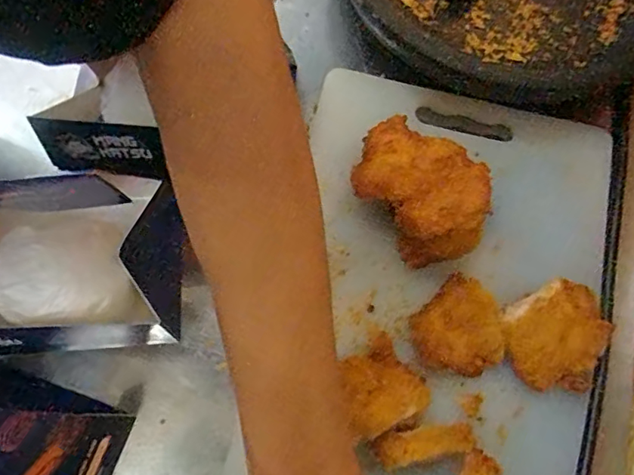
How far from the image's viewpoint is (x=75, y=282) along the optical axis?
0.325m

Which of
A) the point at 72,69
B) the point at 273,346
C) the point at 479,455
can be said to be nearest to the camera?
the point at 273,346

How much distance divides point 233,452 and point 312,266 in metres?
0.183

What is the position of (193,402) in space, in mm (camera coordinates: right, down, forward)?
(-84, 112, 356)

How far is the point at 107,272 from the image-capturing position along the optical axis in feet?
1.094

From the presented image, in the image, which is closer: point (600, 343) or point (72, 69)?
point (600, 343)

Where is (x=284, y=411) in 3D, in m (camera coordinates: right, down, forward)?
(-0.014, 0.075, 0.225)

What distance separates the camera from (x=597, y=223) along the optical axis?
36.9 cm

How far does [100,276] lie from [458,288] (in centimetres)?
23.7

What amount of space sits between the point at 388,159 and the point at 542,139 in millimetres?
140

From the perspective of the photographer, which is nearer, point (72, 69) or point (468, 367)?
point (468, 367)

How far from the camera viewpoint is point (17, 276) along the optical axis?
0.323 metres

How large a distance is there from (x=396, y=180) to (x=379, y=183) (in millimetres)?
11

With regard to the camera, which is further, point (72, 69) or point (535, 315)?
point (72, 69)

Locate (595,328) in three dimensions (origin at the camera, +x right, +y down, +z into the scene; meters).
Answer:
(0.181, 0.058, 0.331)

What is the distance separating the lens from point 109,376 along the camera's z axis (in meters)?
0.355

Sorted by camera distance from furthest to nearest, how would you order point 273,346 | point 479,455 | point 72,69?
1. point 72,69
2. point 479,455
3. point 273,346

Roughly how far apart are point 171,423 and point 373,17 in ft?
1.040

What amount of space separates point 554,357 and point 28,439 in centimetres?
30.9

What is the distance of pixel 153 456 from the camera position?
0.345m

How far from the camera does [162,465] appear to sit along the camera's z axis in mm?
344

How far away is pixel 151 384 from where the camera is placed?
0.356 m

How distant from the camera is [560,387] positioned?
0.339 m
